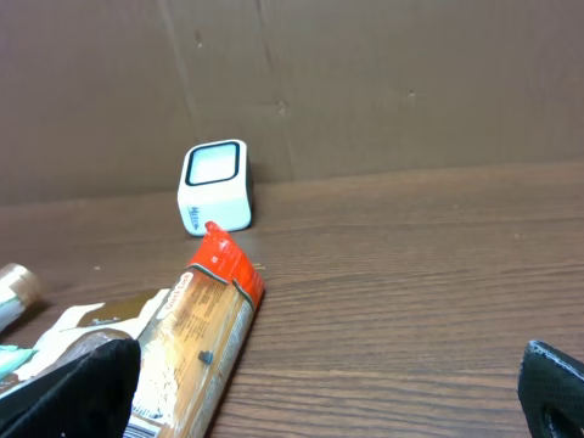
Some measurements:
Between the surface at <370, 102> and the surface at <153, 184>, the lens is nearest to the surface at <370, 102>.
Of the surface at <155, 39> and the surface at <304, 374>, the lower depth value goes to the surface at <304, 374>.
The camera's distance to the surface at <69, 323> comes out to 40.9cm.
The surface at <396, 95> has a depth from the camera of 54.7cm.
